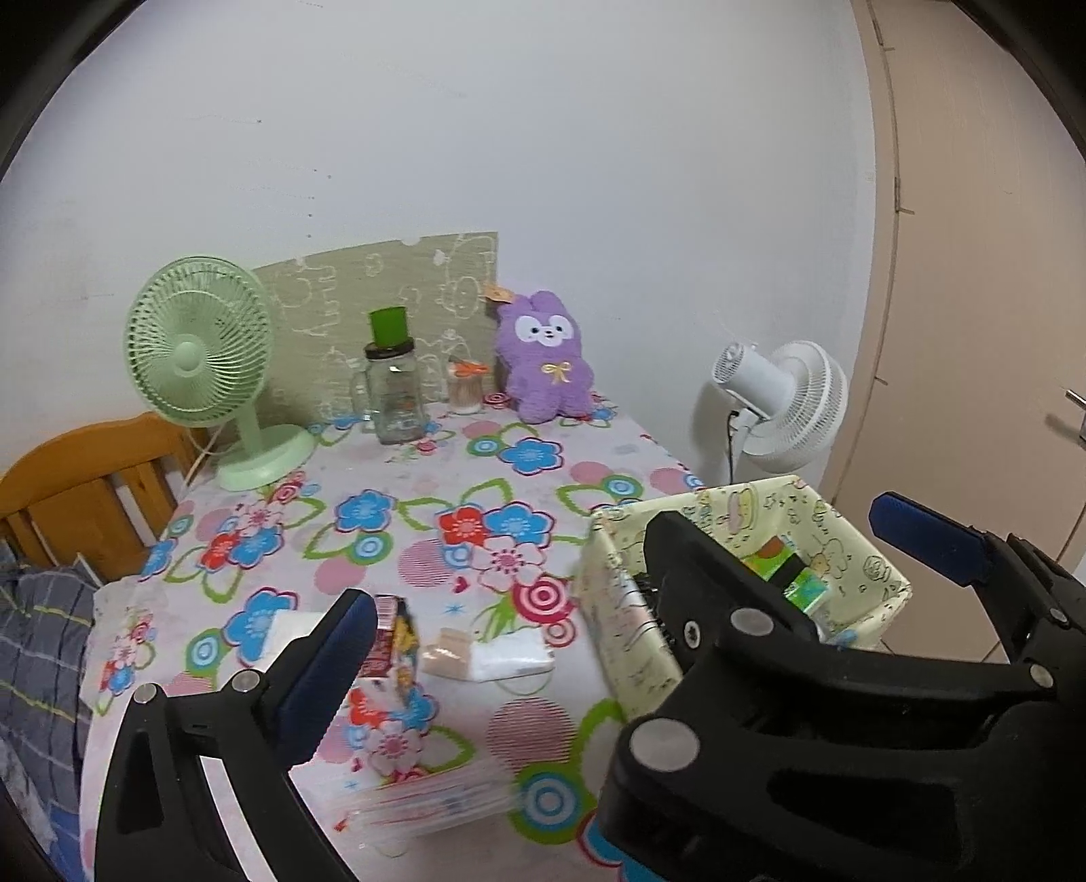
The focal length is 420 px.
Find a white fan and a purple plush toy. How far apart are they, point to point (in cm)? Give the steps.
White fan: pixel (793, 393), depth: about 70.6 cm
Purple plush toy: pixel (548, 380), depth: about 60.2 cm
Offset in the image plane: about 48.0 cm
Depth offset = 70.6 - 60.2 = 10.4 cm
Total distance = sqrt(offset in the image plane^2 + depth offset^2) = sqrt(48.0^2 + 10.4^2) = 49.1 cm
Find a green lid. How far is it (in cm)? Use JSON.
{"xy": [390, 323], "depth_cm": 49.8}
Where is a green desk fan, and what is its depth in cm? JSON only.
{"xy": [212, 347], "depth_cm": 34.0}
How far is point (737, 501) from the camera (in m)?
0.305
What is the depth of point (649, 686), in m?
0.198
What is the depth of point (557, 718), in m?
0.247
